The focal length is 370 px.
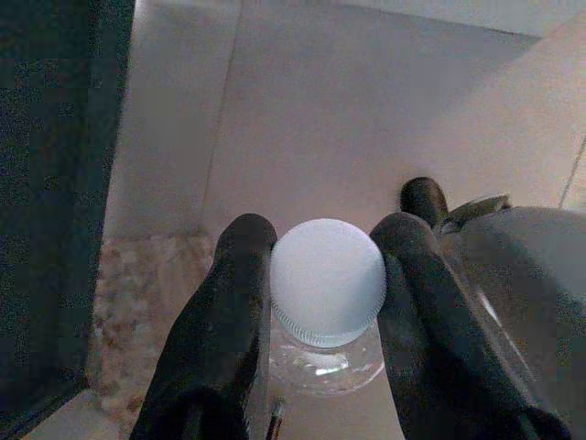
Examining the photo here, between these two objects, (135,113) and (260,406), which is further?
(135,113)

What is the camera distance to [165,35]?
0.636 meters

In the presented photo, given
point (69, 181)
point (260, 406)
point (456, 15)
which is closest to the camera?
point (260, 406)

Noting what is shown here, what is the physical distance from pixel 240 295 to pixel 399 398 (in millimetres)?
43

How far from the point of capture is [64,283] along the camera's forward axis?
667 millimetres

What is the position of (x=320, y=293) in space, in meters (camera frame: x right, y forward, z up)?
(0.005, 0.082, -0.016)

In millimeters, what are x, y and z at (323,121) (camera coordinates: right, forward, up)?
(46, 620, 161)

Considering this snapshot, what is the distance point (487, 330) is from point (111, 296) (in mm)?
741

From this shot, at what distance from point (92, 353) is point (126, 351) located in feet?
0.223

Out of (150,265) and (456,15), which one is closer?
(456,15)

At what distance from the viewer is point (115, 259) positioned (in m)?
0.683

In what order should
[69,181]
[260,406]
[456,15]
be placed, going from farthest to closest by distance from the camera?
[69,181]
[456,15]
[260,406]

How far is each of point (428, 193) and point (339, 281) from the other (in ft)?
1.764

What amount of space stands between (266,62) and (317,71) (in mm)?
86

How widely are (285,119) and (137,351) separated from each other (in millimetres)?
501

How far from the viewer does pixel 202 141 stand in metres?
0.655

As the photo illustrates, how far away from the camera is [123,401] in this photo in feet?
2.311

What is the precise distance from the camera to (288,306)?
3.21 inches

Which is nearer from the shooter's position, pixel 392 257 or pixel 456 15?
pixel 392 257

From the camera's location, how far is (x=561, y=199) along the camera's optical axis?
1.890ft

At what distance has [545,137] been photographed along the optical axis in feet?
1.867

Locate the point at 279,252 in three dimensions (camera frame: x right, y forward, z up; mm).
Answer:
(-4, 85, -8)

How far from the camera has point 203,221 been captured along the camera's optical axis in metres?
0.672
